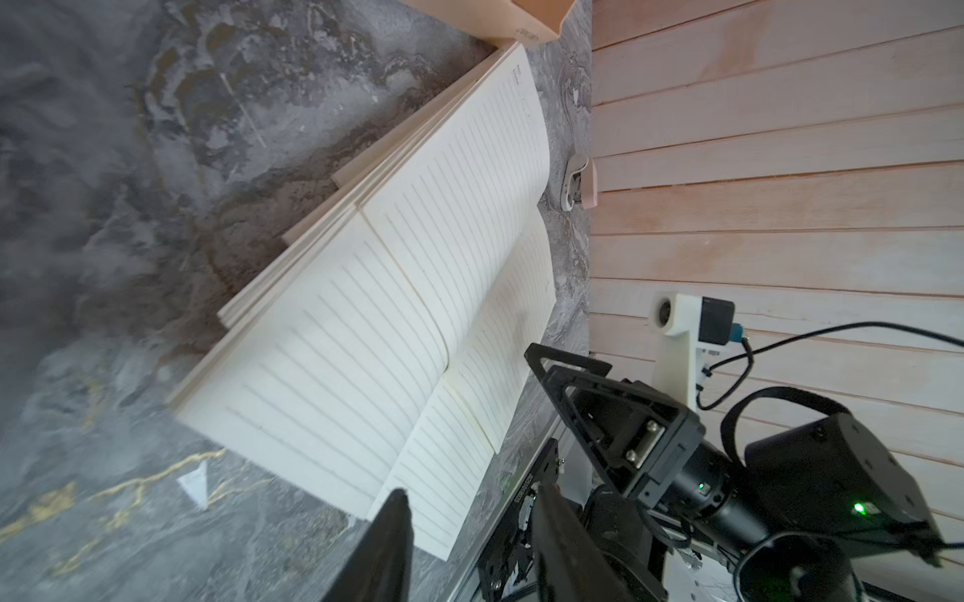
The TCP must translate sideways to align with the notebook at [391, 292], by 4 cm to the left.
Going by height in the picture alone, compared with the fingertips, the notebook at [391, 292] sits higher.
